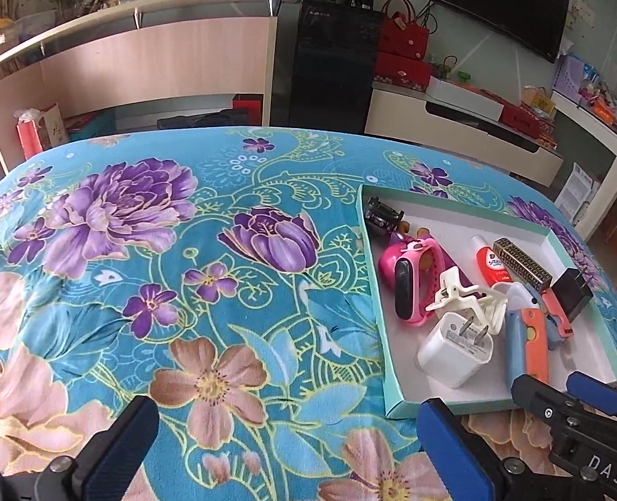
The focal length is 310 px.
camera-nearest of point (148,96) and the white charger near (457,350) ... white charger near (457,350)
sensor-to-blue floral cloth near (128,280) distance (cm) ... 23
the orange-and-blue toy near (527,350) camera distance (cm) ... 19
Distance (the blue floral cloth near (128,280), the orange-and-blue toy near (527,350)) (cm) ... 33
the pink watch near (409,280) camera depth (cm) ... 21
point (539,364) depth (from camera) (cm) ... 18
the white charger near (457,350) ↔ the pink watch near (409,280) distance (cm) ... 6
